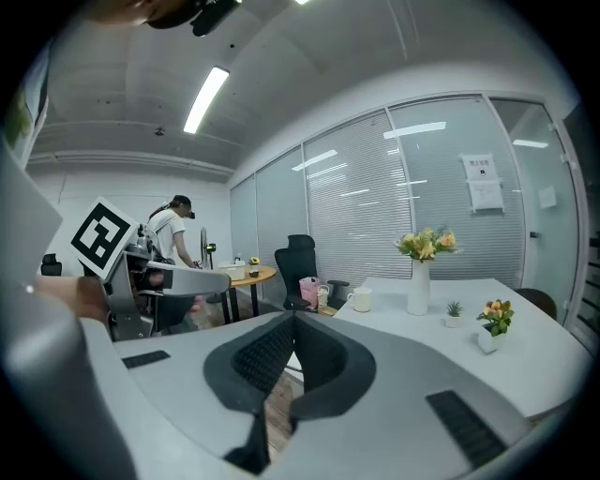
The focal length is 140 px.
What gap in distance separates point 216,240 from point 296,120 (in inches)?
111.85

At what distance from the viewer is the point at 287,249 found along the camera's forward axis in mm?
1416

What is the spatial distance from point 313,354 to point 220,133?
369.3 cm

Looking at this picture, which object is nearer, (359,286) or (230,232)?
(359,286)

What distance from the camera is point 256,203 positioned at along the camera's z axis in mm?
2391

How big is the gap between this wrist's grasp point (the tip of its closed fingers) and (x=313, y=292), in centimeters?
123.6

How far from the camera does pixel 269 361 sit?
0.245 ft

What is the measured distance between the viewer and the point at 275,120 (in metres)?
2.03

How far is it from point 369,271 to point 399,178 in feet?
2.96

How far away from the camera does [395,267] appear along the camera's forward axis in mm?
1115

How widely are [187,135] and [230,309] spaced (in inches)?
133.17

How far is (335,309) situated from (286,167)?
1892 mm

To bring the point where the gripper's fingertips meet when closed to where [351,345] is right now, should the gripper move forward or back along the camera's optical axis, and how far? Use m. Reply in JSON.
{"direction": "back", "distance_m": 0.045}

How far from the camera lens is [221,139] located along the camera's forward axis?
2189 millimetres

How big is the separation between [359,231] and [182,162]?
10.730 feet

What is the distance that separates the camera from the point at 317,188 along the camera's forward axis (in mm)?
1594

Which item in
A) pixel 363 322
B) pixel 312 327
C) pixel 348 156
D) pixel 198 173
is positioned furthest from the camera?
pixel 198 173

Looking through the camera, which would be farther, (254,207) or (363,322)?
(254,207)

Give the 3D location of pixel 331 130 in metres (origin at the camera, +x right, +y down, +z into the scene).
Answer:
(0.404, -1.329, 1.400)

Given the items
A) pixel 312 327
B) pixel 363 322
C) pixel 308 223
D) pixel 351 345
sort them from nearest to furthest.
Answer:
pixel 351 345 < pixel 312 327 < pixel 363 322 < pixel 308 223

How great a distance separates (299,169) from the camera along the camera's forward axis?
1.75m

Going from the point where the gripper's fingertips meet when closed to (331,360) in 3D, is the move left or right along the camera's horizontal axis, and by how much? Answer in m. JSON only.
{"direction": "right", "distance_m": 0.027}

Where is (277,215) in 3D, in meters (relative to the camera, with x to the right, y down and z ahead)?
(-0.301, -0.408, 2.059)

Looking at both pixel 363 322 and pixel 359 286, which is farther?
pixel 359 286

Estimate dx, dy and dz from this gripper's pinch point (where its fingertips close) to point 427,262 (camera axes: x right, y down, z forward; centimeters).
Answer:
(50.9, 2.6, 32.6)

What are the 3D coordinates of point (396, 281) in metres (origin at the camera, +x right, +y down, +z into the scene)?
(0.703, 0.278, 0.871)

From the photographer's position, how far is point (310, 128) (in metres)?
1.59
